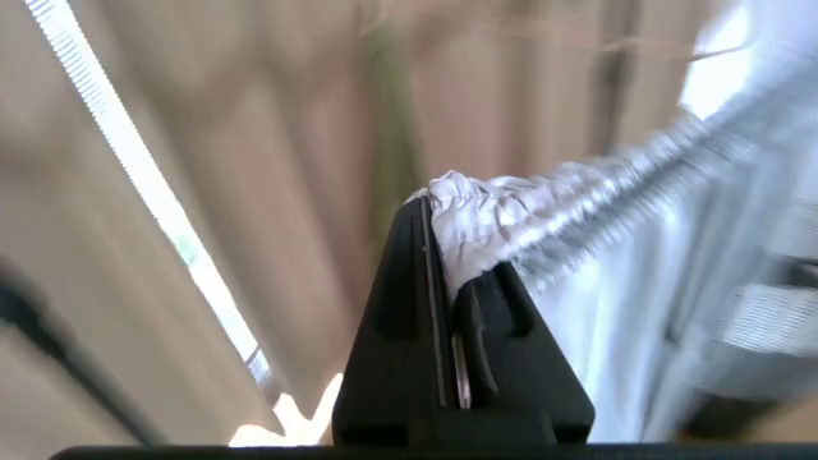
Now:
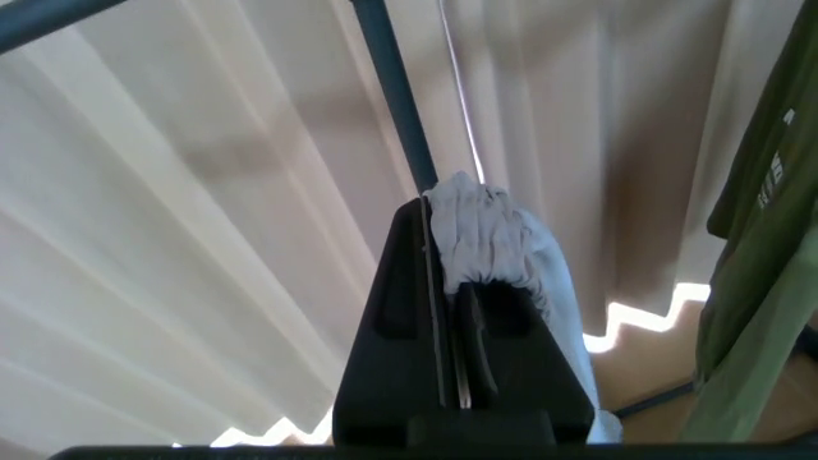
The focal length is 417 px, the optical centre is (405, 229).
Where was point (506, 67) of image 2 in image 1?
[149, 99]
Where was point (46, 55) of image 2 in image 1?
out of view
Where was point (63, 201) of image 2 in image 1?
out of view
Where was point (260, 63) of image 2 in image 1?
out of view
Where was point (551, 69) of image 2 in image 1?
[207, 106]
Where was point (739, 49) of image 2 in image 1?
[399, 102]
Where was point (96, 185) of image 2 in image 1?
out of view
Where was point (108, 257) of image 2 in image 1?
out of view
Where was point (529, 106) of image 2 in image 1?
[193, 143]
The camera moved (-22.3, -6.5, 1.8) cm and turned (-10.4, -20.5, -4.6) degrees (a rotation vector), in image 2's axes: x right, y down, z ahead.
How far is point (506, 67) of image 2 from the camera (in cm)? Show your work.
In image 1: (149, 99)
Lens distortion: small
Corrected for the turn = (149, 99) rotated by (10.4, 20.5, 4.6) degrees = (326, 20)
Disparity in x = 326 - 506 = -180 px
Pixels from centre = 326 - 405 = -79 px
Depth = (focal length * move right - pixels from centre * move ahead) / disparity = (417 * (-22.3) - (-79) * 1.8) / (-180) = (-9299.1 - (-142.2)) / (-180) = -9156.9 / (-180) = 50.9 cm
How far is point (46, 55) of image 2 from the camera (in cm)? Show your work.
In image 1: out of view, so can't triangulate
Depth ≈ 40.5 cm
